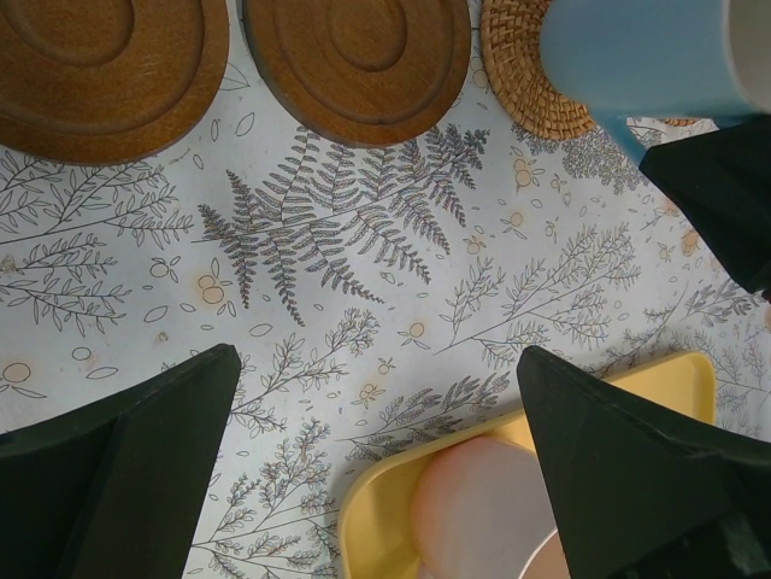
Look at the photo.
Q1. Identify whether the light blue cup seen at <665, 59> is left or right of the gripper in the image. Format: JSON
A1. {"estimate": "right"}

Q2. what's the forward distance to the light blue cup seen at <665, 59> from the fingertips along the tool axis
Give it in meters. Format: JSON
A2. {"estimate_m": 0.101}

